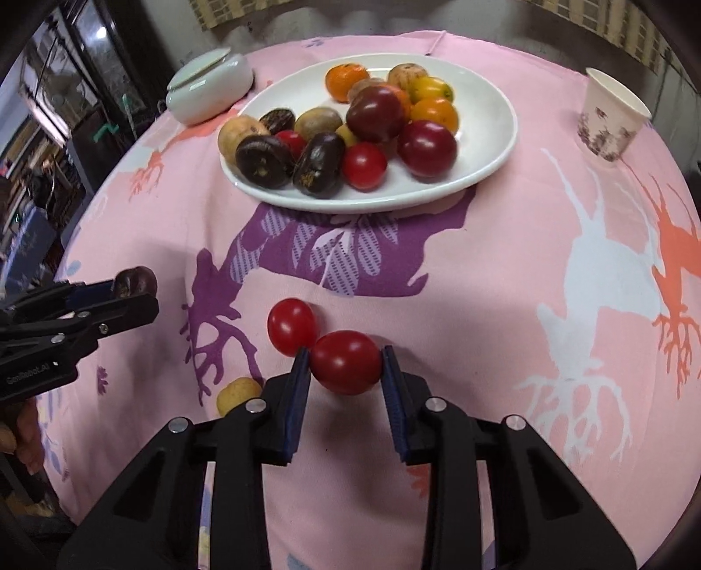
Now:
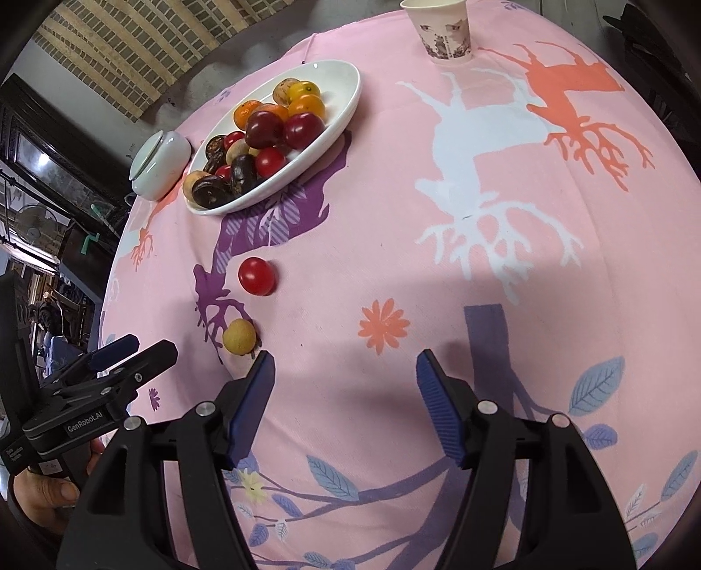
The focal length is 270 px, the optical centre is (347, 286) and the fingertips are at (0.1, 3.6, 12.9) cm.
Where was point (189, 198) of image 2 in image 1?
[225, 151]
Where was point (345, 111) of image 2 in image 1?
[498, 158]
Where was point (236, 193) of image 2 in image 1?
[301, 184]
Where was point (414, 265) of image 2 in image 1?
[500, 412]
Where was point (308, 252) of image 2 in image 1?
[377, 329]
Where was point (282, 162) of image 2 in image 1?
[383, 174]
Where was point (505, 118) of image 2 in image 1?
[634, 271]
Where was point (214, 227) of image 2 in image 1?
[246, 205]
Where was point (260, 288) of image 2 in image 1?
[293, 348]
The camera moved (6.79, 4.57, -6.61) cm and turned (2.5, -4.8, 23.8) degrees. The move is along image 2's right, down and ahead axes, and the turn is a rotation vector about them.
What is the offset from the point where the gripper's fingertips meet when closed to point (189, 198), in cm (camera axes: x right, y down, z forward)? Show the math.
Same point in image 1: (225, 151)
Lens distortion: too large to triangulate
Estimated depth ≈ 25.4 cm
Right of the camera ≈ -17.8 cm
Down from the camera ≈ -9.9 cm
From the fingertips = (right, down, depth) − fingertips = (-17.8, -9.9, 25.4) − (0.1, 3.6, 12.9) = (-17.9, -13.5, 12.5) cm
Would closing now pinch that exact spot? no
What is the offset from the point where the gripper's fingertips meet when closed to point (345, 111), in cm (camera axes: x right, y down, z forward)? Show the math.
Same point in image 1: (498, 158)
Lens distortion: too large to triangulate
Estimated depth ≈ 19.6 cm
Right of the camera ≈ -0.2 cm
Down from the camera ≈ -15.0 cm
From the fingertips = (right, down, depth) − fingertips = (-0.2, -15.0, 19.6) − (0.1, 3.6, 12.9) = (-0.3, -18.6, 6.7) cm
Would closing now pinch that exact spot? no
